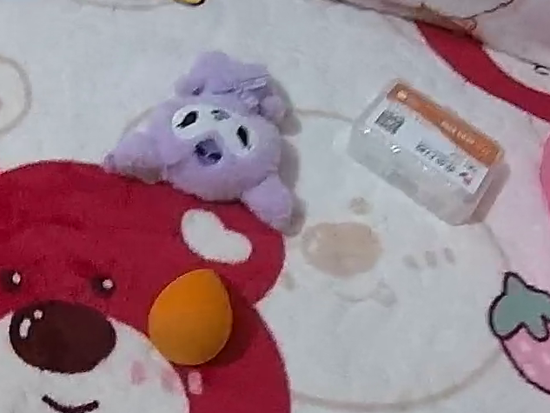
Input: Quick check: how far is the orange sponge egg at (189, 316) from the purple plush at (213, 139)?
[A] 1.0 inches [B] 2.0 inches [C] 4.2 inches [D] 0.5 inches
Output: C
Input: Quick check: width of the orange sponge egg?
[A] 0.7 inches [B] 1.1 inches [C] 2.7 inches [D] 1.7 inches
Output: D
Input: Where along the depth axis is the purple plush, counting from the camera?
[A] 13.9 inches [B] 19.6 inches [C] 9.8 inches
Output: A
